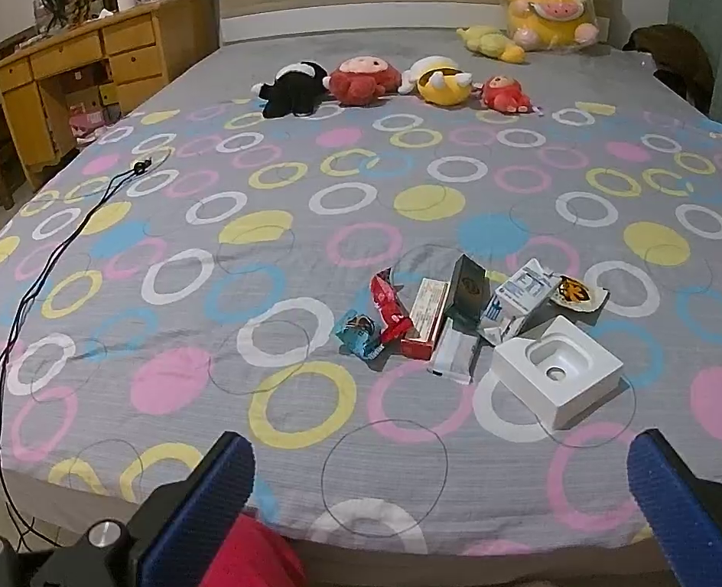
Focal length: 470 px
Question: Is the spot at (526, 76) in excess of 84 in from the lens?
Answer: No.

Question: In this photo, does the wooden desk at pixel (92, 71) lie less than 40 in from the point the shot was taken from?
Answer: No.

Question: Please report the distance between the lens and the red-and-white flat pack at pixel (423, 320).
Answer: Approximately 19.0 in.

